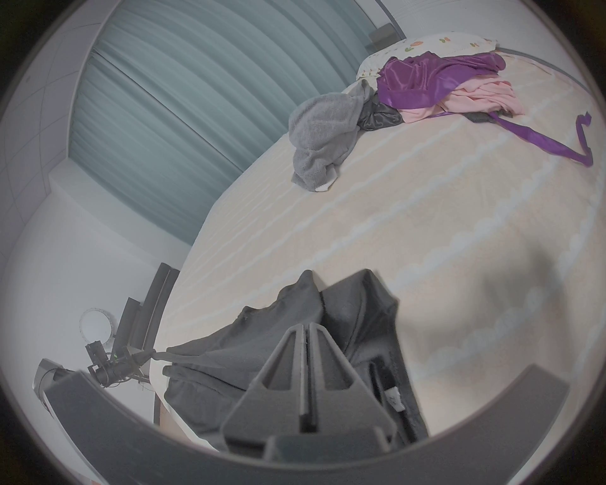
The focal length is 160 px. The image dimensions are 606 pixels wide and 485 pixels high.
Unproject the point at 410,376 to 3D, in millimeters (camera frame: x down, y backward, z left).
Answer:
(99, -86, -80)

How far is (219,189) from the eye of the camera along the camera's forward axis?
5.347 feet

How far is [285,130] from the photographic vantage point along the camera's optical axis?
1.225m

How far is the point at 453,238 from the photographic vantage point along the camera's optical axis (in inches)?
4.50

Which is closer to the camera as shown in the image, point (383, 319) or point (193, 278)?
point (383, 319)

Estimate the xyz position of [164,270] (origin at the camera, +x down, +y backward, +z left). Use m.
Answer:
(0.390, -1.837, 1.906)

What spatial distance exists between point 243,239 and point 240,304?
19.4cm

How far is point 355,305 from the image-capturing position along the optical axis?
0.132m

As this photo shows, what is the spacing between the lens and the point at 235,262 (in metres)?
0.377

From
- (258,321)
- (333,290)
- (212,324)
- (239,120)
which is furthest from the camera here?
(239,120)

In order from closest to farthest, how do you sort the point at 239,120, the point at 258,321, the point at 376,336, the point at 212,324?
1. the point at 376,336
2. the point at 258,321
3. the point at 212,324
4. the point at 239,120

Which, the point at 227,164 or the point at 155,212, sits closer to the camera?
the point at 227,164

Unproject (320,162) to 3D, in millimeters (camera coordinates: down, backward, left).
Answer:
(-136, -262, -32)

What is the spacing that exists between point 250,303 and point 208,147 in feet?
5.347

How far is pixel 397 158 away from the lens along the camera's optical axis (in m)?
0.209

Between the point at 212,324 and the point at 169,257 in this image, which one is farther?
the point at 169,257

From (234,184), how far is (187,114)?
0.865 m

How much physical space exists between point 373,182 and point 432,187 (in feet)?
0.280

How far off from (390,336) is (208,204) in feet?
6.920

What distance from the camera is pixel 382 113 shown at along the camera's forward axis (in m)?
0.261

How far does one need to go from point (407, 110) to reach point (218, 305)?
55.1 centimetres

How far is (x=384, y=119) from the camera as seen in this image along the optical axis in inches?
10.32

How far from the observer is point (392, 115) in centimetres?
25.2
